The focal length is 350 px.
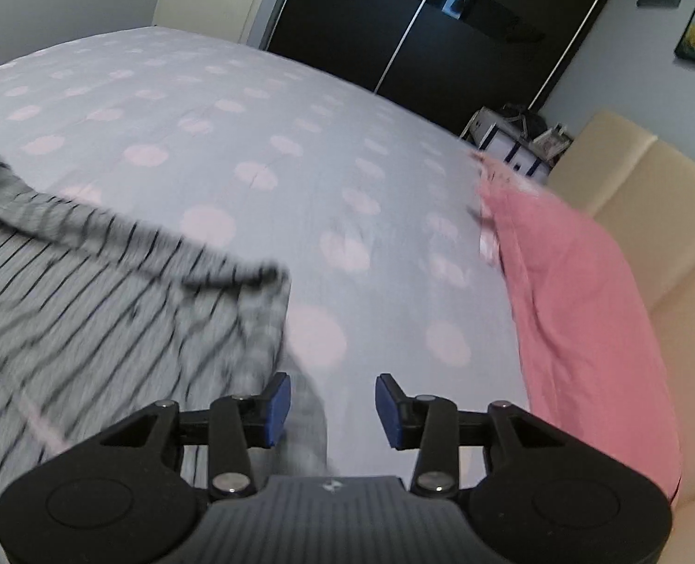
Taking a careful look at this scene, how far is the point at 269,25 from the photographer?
5.484ft

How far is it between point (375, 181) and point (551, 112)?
1.612 m

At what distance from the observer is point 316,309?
372mm

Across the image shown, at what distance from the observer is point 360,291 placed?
0.418 meters

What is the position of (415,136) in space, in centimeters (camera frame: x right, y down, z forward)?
(20.4, -43.7, 97.7)

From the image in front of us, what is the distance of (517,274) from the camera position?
577 mm

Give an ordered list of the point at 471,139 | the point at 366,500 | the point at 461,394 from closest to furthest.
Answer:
the point at 366,500 → the point at 461,394 → the point at 471,139

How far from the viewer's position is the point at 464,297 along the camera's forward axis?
50.6 centimetres

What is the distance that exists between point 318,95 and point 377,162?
37.0 centimetres

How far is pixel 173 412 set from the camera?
7.9 centimetres

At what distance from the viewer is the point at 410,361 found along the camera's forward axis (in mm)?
377

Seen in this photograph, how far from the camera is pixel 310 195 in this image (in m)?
0.520

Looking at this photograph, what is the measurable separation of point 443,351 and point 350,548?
391mm

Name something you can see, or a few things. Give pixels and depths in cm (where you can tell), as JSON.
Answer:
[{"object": "cream headboard", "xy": [643, 208]}, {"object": "small cabinet", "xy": [512, 138], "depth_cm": 127.9}, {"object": "pink pillow", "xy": [572, 310], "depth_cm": 47.4}]

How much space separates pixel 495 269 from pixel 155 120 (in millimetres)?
677

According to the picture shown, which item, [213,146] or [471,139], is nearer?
[213,146]

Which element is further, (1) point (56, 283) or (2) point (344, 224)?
(2) point (344, 224)

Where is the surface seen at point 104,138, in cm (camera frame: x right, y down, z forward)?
(-37.9, -23.3, 41.9)
